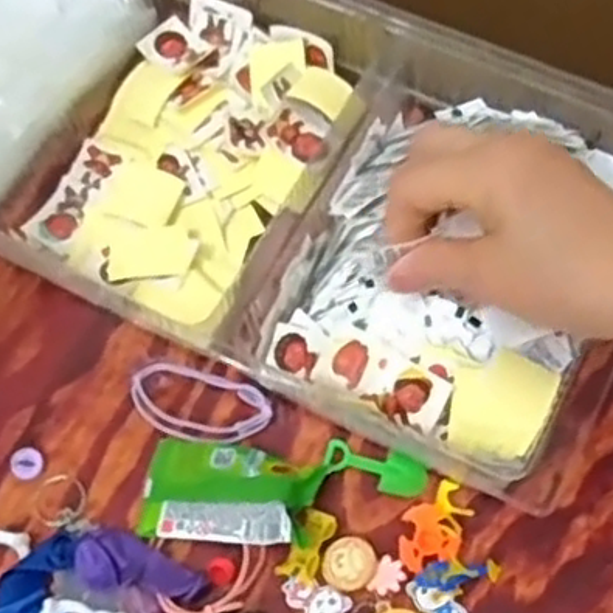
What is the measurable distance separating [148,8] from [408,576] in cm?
34.9

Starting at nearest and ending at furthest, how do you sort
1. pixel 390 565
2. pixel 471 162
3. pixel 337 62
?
pixel 471 162, pixel 390 565, pixel 337 62

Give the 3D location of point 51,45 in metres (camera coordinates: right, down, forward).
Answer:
(-0.139, -0.141, 0.538)

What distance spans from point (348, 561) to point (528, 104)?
0.800 feet

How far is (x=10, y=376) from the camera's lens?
1.578 ft

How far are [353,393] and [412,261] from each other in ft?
0.216

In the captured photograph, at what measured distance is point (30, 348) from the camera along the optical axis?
1.596 ft

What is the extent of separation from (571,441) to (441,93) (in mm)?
194

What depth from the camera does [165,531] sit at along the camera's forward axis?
43.1 cm

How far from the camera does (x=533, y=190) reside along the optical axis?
0.369 m

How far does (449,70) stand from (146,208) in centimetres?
17.0

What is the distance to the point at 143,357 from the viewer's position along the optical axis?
0.478 metres

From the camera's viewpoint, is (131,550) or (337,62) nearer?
(131,550)

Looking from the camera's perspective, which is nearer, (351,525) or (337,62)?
(351,525)

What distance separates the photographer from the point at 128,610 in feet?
1.369

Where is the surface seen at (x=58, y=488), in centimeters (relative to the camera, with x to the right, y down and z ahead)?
(-11.7, 8.6, 45.1)

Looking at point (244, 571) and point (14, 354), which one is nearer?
point (244, 571)

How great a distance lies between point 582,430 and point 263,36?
0.892ft

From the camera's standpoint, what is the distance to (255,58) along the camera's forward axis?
21.16 inches

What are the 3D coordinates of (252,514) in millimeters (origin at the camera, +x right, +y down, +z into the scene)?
(-24, 93, 424)

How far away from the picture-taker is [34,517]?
446 millimetres

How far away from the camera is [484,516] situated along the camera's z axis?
0.431 meters

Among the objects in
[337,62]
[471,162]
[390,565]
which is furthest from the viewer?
[337,62]
